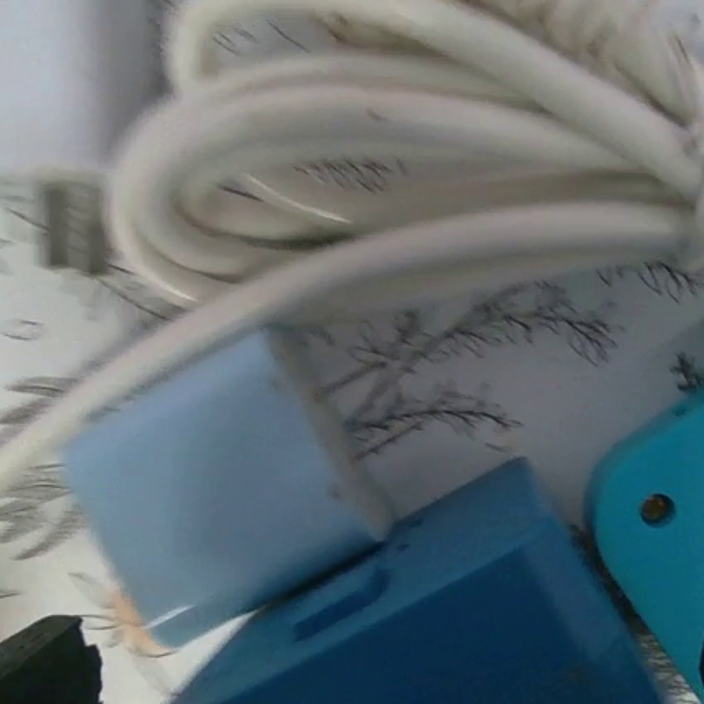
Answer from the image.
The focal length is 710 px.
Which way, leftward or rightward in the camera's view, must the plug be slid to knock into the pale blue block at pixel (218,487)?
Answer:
leftward
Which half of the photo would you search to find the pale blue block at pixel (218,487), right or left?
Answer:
left
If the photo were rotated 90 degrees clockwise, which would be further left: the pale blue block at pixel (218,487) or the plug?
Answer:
the plug
